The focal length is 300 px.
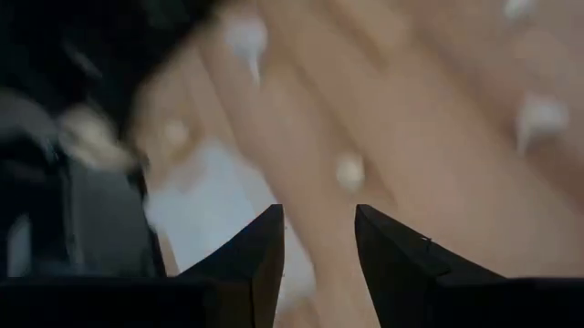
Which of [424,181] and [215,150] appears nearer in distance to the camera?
[424,181]

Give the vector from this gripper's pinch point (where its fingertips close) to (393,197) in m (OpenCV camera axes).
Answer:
(0.091, 0.014, 0.195)

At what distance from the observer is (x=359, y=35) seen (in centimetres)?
37.8

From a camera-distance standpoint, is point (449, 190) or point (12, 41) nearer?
point (12, 41)

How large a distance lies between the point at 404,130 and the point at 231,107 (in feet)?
0.877

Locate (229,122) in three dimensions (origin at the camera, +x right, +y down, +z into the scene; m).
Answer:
(-0.101, -0.067, 0.457)

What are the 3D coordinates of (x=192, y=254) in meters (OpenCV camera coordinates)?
(-0.145, 0.126, 0.420)

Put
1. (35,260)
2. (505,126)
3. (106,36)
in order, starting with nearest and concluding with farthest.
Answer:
(106,36) < (505,126) < (35,260)

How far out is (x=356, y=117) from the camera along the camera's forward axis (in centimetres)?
35.0

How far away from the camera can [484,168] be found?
270 mm

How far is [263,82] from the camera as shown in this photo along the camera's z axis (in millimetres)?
443

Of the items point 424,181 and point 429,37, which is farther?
point 429,37

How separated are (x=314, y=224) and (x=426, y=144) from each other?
0.148 m

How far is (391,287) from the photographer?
0.076m

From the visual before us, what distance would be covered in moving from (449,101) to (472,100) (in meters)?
0.020

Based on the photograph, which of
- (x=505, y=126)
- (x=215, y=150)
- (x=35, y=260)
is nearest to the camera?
(x=505, y=126)

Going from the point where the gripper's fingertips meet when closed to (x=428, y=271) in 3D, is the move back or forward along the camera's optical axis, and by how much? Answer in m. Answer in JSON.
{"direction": "back", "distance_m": 0.049}

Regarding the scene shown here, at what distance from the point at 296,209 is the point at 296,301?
0.336 feet

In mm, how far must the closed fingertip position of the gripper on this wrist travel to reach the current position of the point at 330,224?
228

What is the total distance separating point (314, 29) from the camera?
16.52 inches

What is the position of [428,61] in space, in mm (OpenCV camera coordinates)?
(146, -115, 323)

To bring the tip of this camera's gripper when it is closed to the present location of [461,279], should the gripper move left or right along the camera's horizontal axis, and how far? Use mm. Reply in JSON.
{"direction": "right", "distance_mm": 21}

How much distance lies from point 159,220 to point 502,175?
465 millimetres

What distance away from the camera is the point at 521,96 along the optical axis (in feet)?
0.888

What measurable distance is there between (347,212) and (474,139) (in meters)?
0.143

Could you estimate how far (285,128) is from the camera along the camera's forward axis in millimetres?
399

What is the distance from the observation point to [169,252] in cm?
44.6
